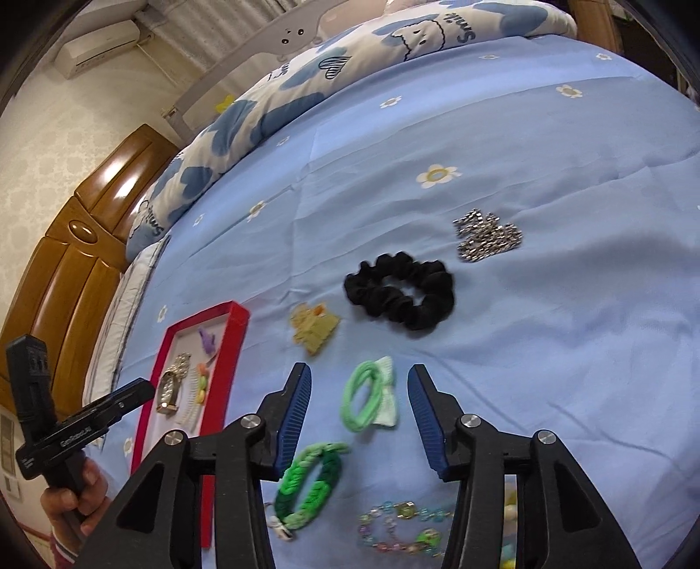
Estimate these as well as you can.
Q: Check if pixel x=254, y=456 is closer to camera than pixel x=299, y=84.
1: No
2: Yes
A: 2: Yes
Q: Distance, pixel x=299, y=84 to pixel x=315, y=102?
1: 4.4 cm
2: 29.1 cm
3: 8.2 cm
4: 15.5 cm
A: 3: 8.2 cm
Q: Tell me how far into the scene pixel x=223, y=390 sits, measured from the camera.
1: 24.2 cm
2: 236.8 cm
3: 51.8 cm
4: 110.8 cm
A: 1: 24.2 cm
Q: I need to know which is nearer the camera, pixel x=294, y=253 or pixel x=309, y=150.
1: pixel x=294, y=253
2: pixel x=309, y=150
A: 1: pixel x=294, y=253
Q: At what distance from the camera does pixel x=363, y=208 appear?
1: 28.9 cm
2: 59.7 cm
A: 1: 28.9 cm
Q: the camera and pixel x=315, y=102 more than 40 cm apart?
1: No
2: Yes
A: 2: Yes
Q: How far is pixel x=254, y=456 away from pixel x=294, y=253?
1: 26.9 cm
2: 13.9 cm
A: 1: 26.9 cm
